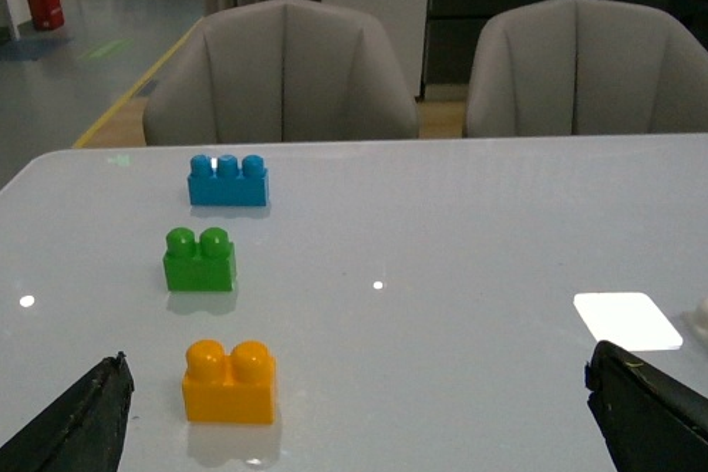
> What's the distance from the claw tips to the green brick? In millimeters, please. No need to be exact.
443 mm, roughly.
> Could you work out how far sideways the hand has to go to line up with the yellow block? In millimeters, please. No need to be exact.
About 52 mm to the left.
> Along the line the hand is pointing, how far ahead of the fingertips does the yellow block lie? In millimeters, please. No need to be exact.
About 212 mm, forward only.
> As the gripper's camera sees it, which way, up or down, to aim at the yellow block?
Down from the camera's view.
